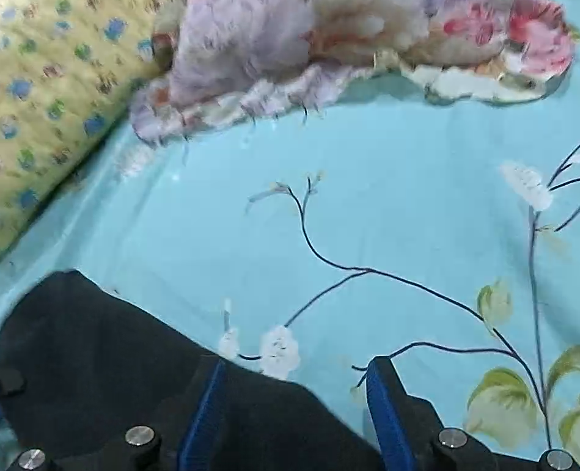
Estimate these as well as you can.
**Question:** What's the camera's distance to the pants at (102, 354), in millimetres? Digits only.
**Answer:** 207

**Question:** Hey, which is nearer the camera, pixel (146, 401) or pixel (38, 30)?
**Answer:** pixel (146, 401)

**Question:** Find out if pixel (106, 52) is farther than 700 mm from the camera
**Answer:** No.

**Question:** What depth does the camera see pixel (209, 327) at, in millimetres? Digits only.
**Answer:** 220

